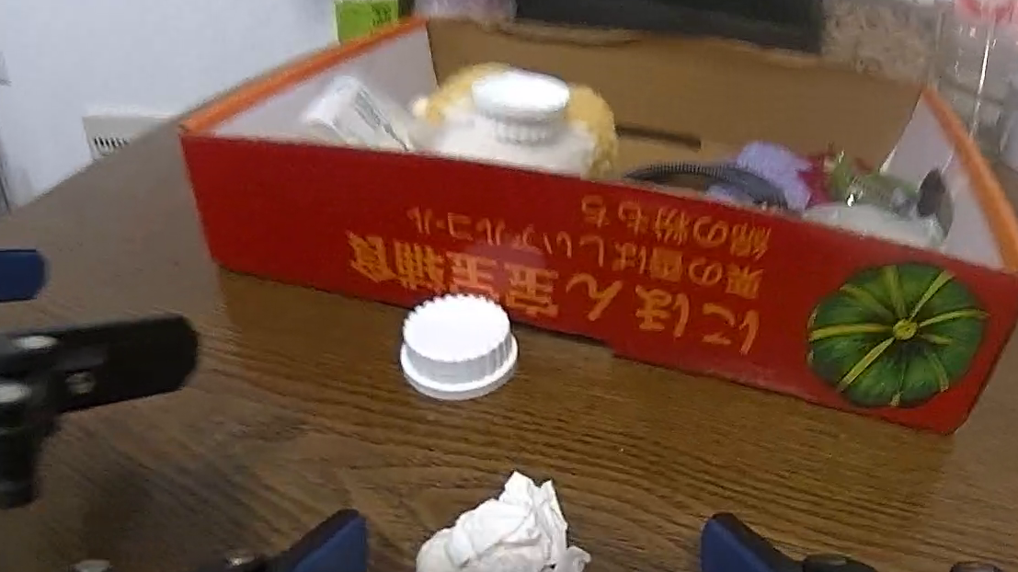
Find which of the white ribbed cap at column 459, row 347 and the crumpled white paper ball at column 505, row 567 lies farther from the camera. The white ribbed cap, it's more distant.
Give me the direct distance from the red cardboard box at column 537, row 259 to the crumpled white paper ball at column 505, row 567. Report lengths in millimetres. I get 114 mm.
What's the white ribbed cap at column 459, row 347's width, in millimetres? About 40 mm across.
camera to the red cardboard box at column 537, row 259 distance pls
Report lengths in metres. Looks like 0.232 m.
